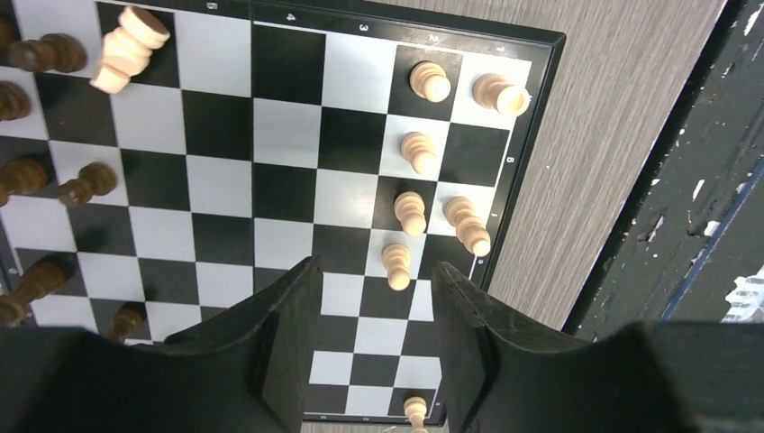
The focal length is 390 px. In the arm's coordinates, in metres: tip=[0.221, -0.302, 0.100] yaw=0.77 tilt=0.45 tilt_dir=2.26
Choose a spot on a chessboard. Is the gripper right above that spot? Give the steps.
Chessboard: pixel (245, 137)
Spot straight below the gripper: (370, 200)
Error right in the picture ≈ -0.061 m
Error up in the picture ≈ 0.035 m
Picture right, in the arm's axes = (cos(yaw), sin(yaw)) = (cos(0.77), sin(0.77)) = (0.718, 0.696)
Picture up, in the arm's axes = (-sin(yaw), cos(yaw)) = (-0.696, 0.718)
Move = error right × picture right + error up × picture up = -0.061 × (0.718, 0.696) + 0.035 × (-0.696, 0.718) = (-0.068, -0.017) m
New position = tip + move = (0.221, -0.302) + (-0.068, -0.017) = (0.153, -0.319) m
Distance to move = √((-0.068)² + (-0.017)²) = 0.070 m
Lined up (within 0.02 m)? 0.070 ≥ 0.02, so no
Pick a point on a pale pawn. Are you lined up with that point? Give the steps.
Pale pawn: pixel (409, 203)
Spot straight below the gripper: (370, 200)
Error right in the picture ≈ 0.020 m
Error up in the picture ≈ 0.001 m
Picture right, in the arm's axes = (cos(yaw), sin(yaw)) = (cos(0.77), sin(0.77)) = (0.718, 0.696)
Picture up, in the arm's axes = (-sin(yaw), cos(yaw)) = (-0.696, 0.718)
Move = error right × picture right + error up × picture up = 0.020 × (0.718, 0.696) + 0.001 × (-0.696, 0.718) = (0.014, 0.015) m
New position = tip + move = (0.221, -0.302) + (0.014, 0.015) = (0.235, -0.287) m
Distance to move = √(0.014² + 0.015²) = 0.021 m
Lined up (within 0.02 m)? 0.021 ≥ 0.02, so no
